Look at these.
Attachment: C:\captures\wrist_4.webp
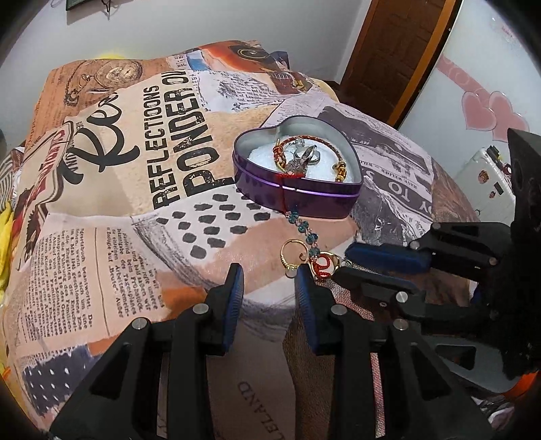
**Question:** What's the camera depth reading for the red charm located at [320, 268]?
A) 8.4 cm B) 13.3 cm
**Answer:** B

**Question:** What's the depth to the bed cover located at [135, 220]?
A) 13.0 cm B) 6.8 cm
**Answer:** A

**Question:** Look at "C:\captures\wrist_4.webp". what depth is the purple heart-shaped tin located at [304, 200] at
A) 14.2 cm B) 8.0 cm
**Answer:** A

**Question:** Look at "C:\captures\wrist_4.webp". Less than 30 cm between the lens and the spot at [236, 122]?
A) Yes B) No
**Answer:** A

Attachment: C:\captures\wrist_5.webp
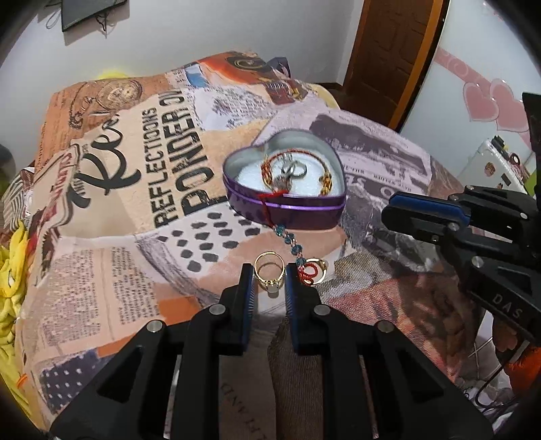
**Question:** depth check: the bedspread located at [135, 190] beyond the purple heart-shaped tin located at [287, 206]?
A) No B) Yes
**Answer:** B

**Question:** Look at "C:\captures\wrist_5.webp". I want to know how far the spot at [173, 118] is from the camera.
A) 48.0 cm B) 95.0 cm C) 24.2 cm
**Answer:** C

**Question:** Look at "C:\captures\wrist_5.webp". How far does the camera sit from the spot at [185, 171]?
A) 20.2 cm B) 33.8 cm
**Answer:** A

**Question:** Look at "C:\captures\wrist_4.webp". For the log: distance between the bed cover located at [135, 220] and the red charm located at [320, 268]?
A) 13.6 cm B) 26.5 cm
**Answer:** A

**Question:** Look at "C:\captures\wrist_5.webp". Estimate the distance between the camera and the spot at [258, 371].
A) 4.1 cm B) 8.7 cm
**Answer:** B

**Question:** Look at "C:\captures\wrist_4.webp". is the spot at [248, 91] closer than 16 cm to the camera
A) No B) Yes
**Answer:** A

